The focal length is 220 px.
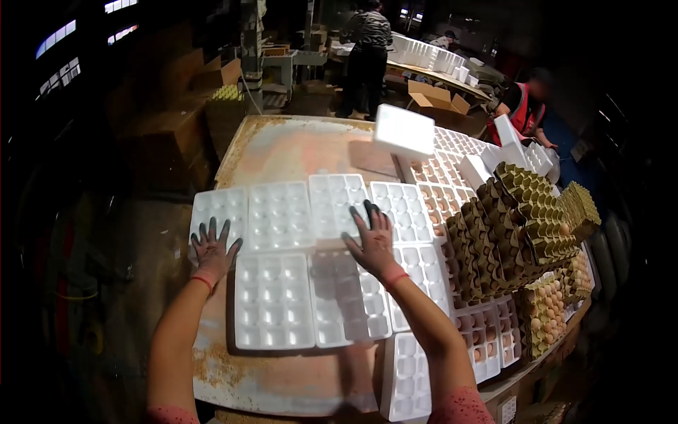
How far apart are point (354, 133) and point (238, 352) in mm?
1022

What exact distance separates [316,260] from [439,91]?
241.6 centimetres

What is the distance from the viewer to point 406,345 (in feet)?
1.544

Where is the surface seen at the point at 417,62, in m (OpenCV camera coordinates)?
(1.201, -1.989, 2.283)

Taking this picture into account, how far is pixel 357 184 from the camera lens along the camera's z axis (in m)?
0.730

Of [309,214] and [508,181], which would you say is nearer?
[508,181]

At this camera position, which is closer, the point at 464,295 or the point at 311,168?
the point at 464,295

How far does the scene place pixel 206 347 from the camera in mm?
412

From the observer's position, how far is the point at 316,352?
45.3 cm

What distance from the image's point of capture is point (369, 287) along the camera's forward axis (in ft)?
1.922

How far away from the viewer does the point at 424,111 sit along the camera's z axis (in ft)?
5.717

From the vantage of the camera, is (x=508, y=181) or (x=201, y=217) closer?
(x=508, y=181)

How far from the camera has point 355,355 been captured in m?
0.457

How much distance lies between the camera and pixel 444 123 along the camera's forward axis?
1917mm

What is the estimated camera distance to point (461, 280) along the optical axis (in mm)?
539

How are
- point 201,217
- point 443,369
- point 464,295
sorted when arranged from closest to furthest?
point 443,369
point 464,295
point 201,217

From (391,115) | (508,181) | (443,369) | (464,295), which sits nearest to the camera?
(443,369)

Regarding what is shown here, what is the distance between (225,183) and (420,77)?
4.453 m

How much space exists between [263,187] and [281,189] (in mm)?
62

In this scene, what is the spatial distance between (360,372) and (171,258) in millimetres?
1485

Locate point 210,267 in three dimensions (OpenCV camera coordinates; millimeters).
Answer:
(-258, 128, 409)

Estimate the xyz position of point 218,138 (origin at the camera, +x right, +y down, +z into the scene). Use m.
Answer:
(-0.780, -0.495, 1.330)

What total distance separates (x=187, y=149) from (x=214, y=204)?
0.819 metres
